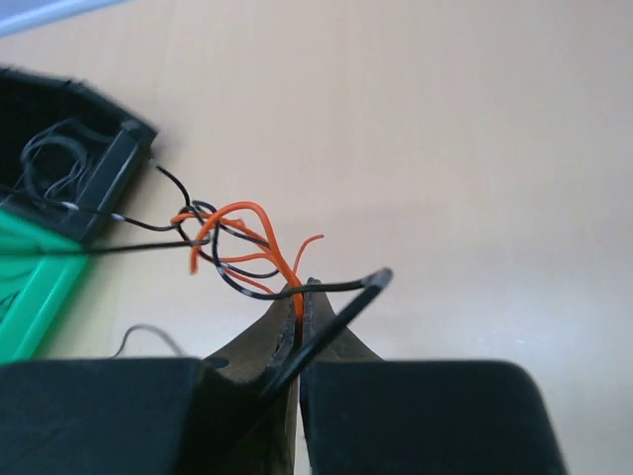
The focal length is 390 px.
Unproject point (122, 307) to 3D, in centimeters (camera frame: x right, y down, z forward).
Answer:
(-16.5, 5.6, 32.5)

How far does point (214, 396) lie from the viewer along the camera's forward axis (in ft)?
0.120

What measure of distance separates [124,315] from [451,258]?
0.263 meters

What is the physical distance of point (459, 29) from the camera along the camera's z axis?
0.331 m

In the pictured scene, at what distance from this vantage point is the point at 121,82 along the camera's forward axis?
429mm

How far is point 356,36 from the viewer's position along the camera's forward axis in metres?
0.360

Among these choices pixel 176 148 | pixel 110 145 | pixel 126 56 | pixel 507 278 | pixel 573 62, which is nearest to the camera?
pixel 507 278

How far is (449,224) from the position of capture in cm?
27.5

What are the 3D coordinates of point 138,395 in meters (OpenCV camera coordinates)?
(-0.015, 0.013, 0.032)

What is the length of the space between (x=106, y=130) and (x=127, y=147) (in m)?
0.062

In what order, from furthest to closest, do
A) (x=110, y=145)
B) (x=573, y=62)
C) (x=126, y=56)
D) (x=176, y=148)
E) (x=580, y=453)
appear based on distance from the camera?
(x=126, y=56), (x=176, y=148), (x=110, y=145), (x=573, y=62), (x=580, y=453)

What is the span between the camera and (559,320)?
0.236 m

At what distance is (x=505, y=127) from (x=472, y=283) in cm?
12.3

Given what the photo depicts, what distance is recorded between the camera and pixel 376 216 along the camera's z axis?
29.2 centimetres

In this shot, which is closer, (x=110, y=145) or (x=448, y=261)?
(x=448, y=261)

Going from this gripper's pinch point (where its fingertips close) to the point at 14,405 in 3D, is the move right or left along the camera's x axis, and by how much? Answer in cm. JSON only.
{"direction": "left", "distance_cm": 2.0}

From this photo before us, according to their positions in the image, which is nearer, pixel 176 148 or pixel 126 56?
pixel 176 148

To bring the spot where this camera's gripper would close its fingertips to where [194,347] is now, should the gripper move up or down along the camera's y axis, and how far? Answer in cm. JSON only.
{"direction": "down", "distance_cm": 6.2}

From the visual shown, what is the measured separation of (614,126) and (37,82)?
462 mm

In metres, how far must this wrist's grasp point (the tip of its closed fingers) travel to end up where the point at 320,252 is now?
0.145

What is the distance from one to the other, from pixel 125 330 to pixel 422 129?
0.948 ft

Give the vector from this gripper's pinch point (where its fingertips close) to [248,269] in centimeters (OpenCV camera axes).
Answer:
(-4.9, 0.4, 15.6)

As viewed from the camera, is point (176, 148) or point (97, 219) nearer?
point (97, 219)

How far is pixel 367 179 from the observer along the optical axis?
30.4 cm

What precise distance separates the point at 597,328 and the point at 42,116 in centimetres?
52.8

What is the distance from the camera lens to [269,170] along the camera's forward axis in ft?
1.092

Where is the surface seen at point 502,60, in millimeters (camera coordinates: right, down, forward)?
(147, -143, 309)
